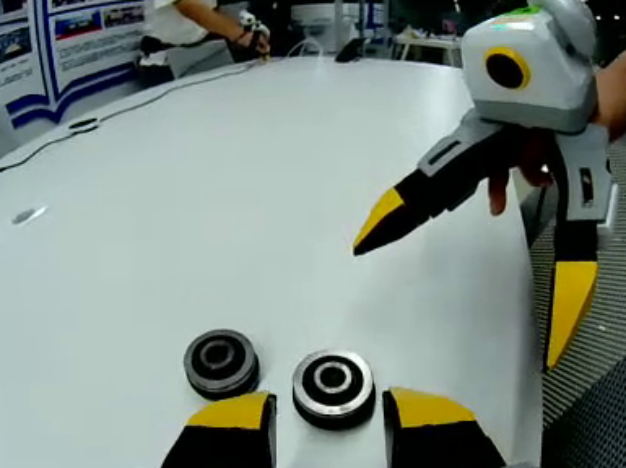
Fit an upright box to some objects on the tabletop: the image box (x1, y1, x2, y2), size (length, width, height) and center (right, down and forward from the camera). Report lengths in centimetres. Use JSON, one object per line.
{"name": "black metal bearing", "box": [293, 349, 376, 429], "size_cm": [3.9, 3.7, 2.2], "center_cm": [1.1, 8.3, 16.6]}

